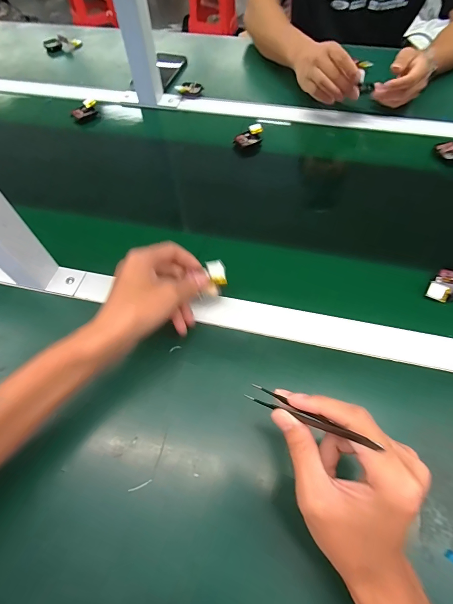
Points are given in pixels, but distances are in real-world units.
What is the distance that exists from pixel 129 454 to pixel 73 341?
127mm

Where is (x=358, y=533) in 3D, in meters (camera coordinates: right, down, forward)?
(0.083, 0.145, 0.198)

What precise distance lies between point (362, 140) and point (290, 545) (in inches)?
25.52

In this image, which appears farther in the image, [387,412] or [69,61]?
[69,61]

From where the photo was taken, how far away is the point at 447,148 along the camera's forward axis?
0.529m

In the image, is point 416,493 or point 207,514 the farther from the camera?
point 207,514

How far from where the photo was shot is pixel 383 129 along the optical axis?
0.573 meters

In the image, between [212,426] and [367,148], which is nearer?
[212,426]

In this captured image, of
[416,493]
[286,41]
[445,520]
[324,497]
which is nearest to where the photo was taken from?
[416,493]

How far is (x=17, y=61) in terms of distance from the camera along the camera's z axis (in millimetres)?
760

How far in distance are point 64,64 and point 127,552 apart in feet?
3.164

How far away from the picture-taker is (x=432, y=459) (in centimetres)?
30.5

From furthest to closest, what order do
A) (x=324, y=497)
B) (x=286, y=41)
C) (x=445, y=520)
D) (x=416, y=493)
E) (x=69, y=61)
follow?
(x=69, y=61) → (x=286, y=41) → (x=445, y=520) → (x=324, y=497) → (x=416, y=493)

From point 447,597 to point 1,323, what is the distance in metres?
0.524

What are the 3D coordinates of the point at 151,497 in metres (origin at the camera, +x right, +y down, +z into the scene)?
(-0.069, 0.181, 0.292)

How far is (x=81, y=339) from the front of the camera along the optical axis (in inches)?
10.78

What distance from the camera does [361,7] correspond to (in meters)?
0.752

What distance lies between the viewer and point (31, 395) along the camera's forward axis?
0.259 m

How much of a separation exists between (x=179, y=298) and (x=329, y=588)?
0.293 m

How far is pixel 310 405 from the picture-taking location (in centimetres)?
22.7

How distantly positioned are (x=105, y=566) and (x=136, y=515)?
41 millimetres

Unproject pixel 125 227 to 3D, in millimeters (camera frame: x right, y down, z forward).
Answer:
(-178, -131, 559)

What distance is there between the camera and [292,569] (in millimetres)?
277
